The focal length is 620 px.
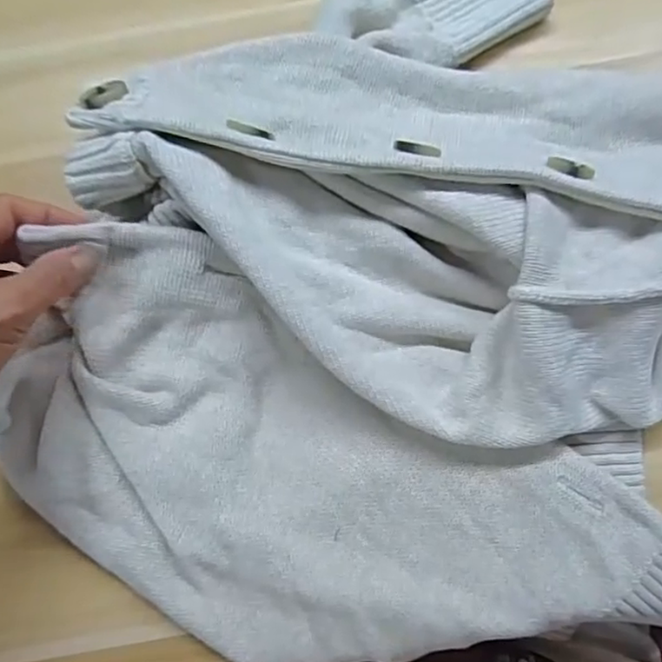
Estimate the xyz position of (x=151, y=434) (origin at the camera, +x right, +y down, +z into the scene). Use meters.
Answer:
(-0.104, 0.064, 0.368)

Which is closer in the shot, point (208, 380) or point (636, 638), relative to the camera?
point (208, 380)

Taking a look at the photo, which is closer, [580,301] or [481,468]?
[580,301]

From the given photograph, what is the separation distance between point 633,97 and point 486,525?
0.262m

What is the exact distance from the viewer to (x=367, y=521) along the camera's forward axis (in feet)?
1.171

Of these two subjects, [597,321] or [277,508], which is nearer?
[597,321]

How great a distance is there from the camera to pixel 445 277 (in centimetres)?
36.1

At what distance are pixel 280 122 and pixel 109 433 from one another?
202mm

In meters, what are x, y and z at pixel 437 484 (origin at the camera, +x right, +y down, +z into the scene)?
(0.065, 0.094, 0.358)

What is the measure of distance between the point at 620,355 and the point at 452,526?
0.451 feet

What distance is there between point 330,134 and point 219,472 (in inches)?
7.93

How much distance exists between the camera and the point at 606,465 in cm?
34.6

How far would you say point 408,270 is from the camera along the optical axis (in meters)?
0.363

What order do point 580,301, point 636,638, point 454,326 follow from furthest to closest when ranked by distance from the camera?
point 636,638, point 454,326, point 580,301

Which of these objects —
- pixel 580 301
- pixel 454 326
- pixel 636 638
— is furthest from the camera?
pixel 636 638

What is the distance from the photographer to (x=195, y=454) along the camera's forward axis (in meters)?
0.362

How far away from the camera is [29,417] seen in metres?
0.377

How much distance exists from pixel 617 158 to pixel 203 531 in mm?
323

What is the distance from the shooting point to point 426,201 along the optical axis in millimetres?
343

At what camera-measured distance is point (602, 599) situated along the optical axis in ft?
1.080

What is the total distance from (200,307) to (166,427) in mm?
73

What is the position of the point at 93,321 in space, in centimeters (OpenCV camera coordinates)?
(-13.1, -0.1, 36.3)

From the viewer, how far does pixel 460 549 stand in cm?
34.7
